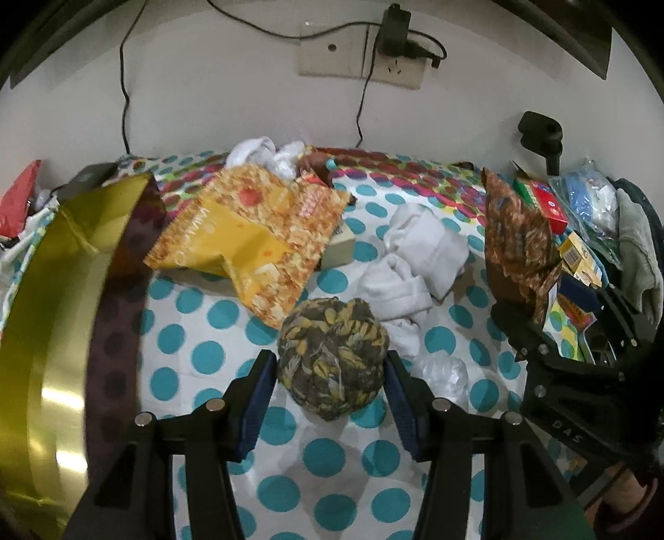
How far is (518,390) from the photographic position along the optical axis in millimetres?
149

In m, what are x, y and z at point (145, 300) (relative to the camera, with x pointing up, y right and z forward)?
(-0.011, -0.152, 0.173)

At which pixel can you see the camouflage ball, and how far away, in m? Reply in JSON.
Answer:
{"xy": [332, 359], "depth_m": 0.093}

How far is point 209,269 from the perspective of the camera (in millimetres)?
161

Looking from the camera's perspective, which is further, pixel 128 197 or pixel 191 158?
pixel 191 158

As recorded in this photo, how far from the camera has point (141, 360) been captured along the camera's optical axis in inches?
5.68

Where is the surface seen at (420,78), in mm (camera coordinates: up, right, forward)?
(291, 130, 251)

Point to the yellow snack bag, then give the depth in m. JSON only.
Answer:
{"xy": [248, 236], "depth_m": 0.169}

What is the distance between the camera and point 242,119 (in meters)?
0.302

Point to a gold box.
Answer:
[49,316]

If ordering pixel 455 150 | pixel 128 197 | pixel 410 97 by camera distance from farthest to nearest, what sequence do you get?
1. pixel 455 150
2. pixel 410 97
3. pixel 128 197

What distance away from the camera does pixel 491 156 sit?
34.5 cm

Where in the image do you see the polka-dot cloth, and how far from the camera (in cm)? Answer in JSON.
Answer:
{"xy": [323, 457], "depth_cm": 12.4}

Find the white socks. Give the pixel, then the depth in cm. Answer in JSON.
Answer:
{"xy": [414, 264], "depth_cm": 17.9}

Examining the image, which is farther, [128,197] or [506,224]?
[128,197]

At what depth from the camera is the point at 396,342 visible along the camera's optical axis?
0.498ft

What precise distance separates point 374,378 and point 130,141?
500mm

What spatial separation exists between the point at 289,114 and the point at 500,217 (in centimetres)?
31.9

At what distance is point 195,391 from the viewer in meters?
0.139

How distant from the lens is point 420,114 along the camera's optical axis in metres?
0.301

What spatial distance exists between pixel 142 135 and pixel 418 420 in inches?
19.68

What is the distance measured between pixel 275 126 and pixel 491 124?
0.351 metres
